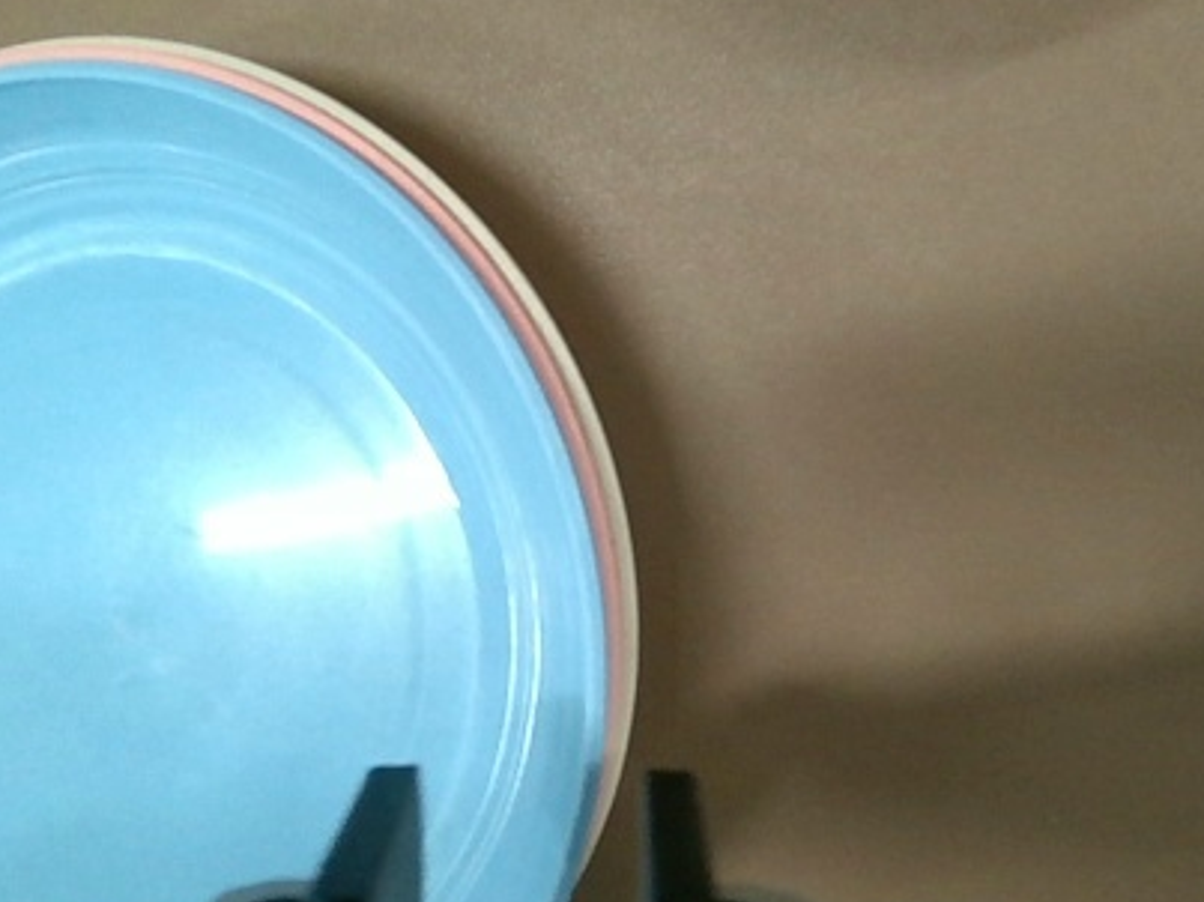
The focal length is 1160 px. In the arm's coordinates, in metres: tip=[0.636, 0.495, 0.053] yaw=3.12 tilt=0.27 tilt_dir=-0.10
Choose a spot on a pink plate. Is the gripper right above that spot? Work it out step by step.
Pink plate: at (613, 595)
Going straight down, the gripper lands at: (582, 775)
Error right in the picture: about 0.004 m
Error up in the picture: about 0.029 m
Picture right, in the arm's axes = (cos(yaw), sin(yaw)) = (cos(3.12), sin(3.12)) = (-1.000, 0.022)
Picture up, in the arm's axes = (-sin(yaw), cos(yaw)) = (-0.022, -1.000)
Move = error right * picture right + error up * picture up = 0.004 * (-1.000, 0.022) + 0.029 * (-0.022, -1.000) = (-0.005, -0.029) m
Target = tip + move = (0.636, 0.495) + (-0.005, -0.029) = (0.631, 0.466) m
Distance to move = sqrt((-0.005)^2 + (-0.029)^2) = 0.029 m
Lined up (within 0.02 m)? 0.029 >= 0.02, so no
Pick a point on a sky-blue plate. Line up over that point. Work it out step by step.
Sky-blue plate: at (97, 565)
Going straight down, the gripper lands at: (582, 775)
Error right in the picture: about -0.108 m
Error up in the picture: about 0.025 m
Picture right, in the arm's axes = (cos(yaw), sin(yaw)) = (cos(3.12), sin(3.12)) = (-1.000, 0.022)
Picture up, in the arm's axes = (-sin(yaw), cos(yaw)) = (-0.022, -1.000)
Move = error right * picture right + error up * picture up = -0.108 * (-1.000, 0.022) + 0.025 * (-0.022, -1.000) = (0.107, -0.027) m
Target = tip + move = (0.636, 0.495) + (0.107, -0.027) = (0.743, 0.468) m
Distance to move = sqrt(0.107^2 + (-0.027)^2) = 0.110 m
Lined up already (within 0.02 m)? 0.110 >= 0.02, so no
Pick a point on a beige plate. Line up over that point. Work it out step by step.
Beige plate: at (584, 413)
Going straight down, the gripper lands at: (582, 775)
Error right in the picture: about 0.000 m
Error up in the picture: about 0.058 m
Picture right, in the arm's axes = (cos(yaw), sin(yaw)) = (cos(3.12), sin(3.12)) = (-1.000, 0.022)
Picture up, in the arm's axes = (-sin(yaw), cos(yaw)) = (-0.022, -1.000)
Move = error right * picture right + error up * picture up = 0.000 * (-1.000, 0.022) + 0.058 * (-0.022, -1.000) = (-0.001, -0.058) m
Target = tip + move = (0.636, 0.495) + (-0.001, -0.058) = (0.635, 0.437) m
Distance to move = sqrt((-0.001)^2 + (-0.058)^2) = 0.058 m
Lined up already (within 0.02 m)? 0.058 >= 0.02, so no
